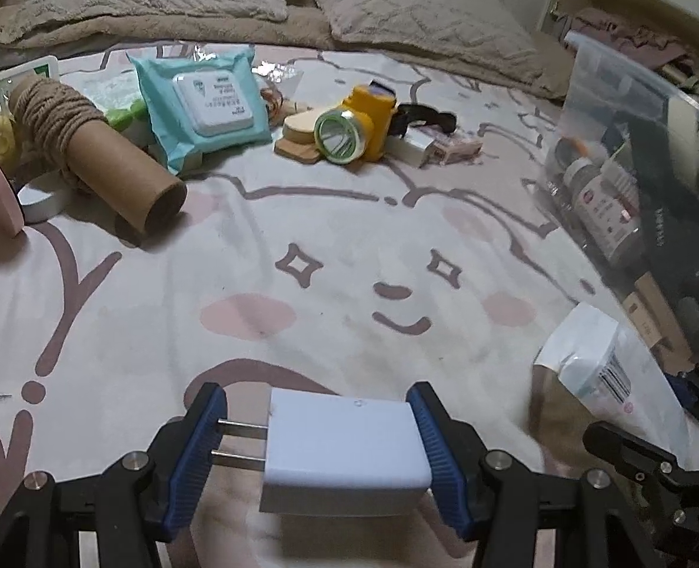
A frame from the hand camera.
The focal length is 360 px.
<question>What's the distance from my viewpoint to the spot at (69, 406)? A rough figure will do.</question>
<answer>12 centimetres</answer>
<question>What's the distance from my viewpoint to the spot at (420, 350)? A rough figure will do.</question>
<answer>19 centimetres</answer>
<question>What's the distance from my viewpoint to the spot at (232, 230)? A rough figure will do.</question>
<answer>22 centimetres</answer>
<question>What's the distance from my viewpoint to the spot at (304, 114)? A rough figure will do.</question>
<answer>33 centimetres</answer>
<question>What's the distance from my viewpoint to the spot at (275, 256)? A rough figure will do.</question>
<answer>21 centimetres</answer>
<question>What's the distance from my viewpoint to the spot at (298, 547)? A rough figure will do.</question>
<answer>11 centimetres</answer>
